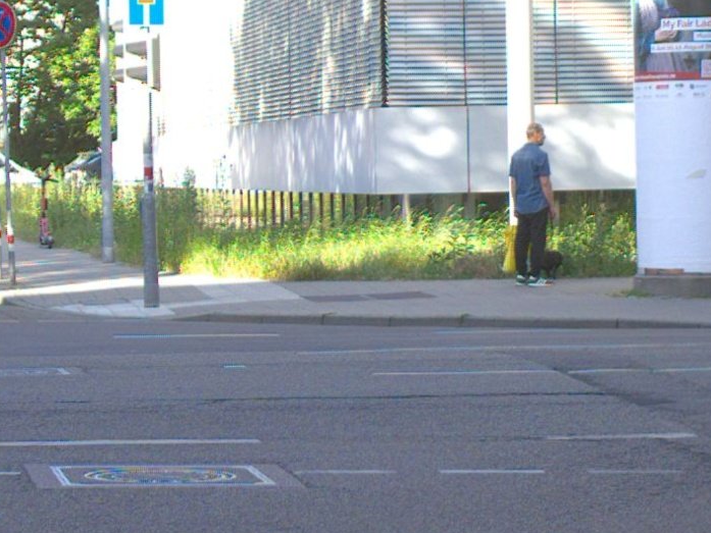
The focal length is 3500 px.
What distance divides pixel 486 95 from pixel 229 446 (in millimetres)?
28941

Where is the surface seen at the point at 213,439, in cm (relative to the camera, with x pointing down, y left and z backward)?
(94, 77, -1896)

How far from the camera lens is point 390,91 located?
49395 millimetres

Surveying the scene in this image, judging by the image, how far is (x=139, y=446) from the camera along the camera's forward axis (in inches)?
728

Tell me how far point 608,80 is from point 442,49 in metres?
2.31

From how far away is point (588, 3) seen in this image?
47.4 m

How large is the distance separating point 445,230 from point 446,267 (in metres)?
1.08

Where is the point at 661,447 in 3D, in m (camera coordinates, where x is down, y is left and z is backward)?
(0.95, -1.61, -18.52)

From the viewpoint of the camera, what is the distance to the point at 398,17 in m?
48.3

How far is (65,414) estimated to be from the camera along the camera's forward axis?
814 inches

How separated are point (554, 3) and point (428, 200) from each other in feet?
16.4

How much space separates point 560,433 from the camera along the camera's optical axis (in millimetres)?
19299

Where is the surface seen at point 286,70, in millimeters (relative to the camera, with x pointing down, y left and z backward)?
(-3438, 1229, -61872)

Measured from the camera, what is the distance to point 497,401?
71.4 feet

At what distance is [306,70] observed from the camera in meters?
58.7

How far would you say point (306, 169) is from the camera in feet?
191
